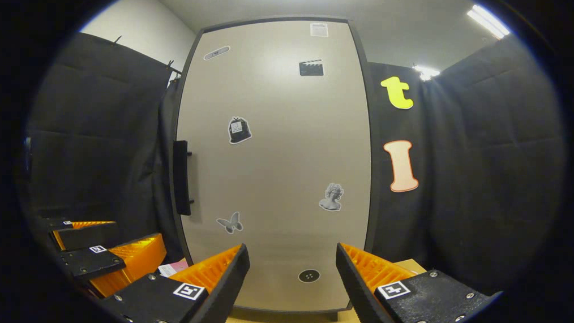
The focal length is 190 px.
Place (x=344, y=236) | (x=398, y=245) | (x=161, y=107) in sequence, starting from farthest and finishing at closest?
(x=161, y=107) → (x=398, y=245) → (x=344, y=236)

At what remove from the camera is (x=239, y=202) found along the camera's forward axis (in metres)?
0.300

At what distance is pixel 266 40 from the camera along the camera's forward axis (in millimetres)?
304

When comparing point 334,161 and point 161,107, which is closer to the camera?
point 334,161

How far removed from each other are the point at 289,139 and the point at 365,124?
0.432 feet

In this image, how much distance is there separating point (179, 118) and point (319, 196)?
1.060 feet

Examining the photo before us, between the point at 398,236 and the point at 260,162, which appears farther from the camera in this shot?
the point at 398,236

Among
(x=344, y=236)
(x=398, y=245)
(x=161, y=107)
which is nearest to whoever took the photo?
(x=344, y=236)

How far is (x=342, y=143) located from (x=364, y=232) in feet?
0.594

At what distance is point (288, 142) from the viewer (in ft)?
0.962

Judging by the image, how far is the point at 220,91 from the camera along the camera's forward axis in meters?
0.309

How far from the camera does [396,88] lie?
2.972 feet

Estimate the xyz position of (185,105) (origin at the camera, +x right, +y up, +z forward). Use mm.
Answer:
(-209, 132, 317)

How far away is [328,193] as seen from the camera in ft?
0.935

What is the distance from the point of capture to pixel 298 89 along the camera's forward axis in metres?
0.293

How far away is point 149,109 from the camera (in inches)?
35.46

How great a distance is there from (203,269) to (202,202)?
23.3 centimetres

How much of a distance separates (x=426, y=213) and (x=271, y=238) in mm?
782

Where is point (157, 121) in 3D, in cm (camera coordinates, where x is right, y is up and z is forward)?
(-87.0, 30.6, 96.7)

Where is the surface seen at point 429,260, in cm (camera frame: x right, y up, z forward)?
(69.5, -54.9, 54.9)

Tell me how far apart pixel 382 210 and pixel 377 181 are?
0.799 m

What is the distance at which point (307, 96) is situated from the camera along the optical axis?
29.0 centimetres
